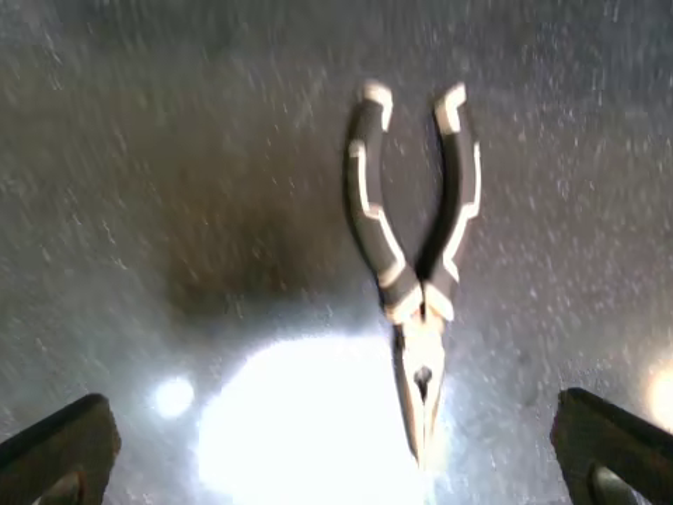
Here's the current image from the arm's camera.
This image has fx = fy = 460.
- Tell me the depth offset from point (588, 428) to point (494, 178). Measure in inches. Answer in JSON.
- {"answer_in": 5.0}
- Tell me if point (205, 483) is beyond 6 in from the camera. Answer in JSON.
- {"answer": true}
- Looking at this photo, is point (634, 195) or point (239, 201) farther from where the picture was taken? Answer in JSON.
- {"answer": "point (634, 195)"}
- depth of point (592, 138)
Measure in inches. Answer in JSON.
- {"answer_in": 8.6}
